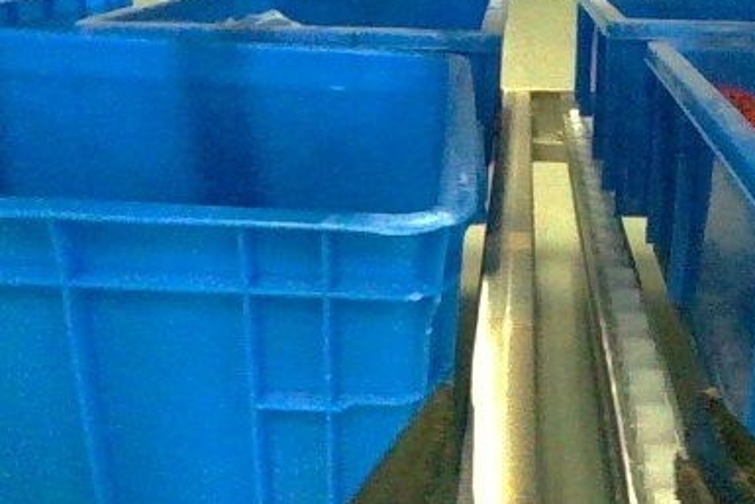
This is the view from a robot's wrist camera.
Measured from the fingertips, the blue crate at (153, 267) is 21 cm away.
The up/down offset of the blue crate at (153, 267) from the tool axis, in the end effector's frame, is 8 cm down.
